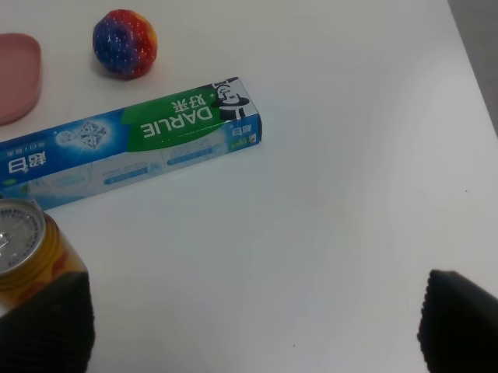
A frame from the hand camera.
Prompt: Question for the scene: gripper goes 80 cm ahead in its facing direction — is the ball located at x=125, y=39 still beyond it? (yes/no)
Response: No

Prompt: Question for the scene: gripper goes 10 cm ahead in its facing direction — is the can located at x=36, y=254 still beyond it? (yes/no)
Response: Yes

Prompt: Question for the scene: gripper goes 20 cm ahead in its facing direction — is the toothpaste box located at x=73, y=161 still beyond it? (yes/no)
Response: Yes

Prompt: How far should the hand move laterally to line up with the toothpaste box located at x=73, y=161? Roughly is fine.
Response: Left 15 cm

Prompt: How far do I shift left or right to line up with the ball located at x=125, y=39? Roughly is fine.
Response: Left 12 cm

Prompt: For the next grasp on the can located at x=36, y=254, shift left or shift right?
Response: Left

